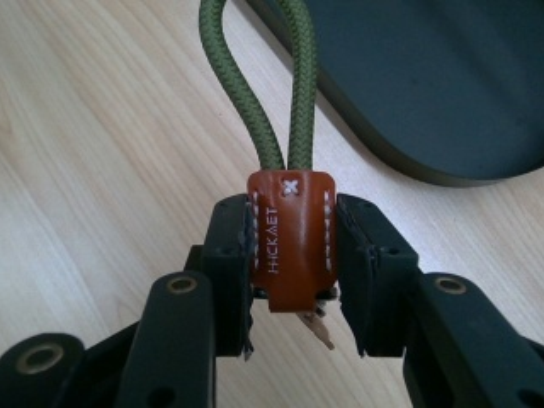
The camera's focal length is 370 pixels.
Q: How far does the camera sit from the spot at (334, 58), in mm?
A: 241
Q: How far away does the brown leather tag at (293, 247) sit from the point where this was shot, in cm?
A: 9.6
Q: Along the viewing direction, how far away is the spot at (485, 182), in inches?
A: 8.2
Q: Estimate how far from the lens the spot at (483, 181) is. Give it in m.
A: 0.203
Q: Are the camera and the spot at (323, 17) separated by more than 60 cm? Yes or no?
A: no
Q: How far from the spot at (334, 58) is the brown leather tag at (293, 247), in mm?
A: 183
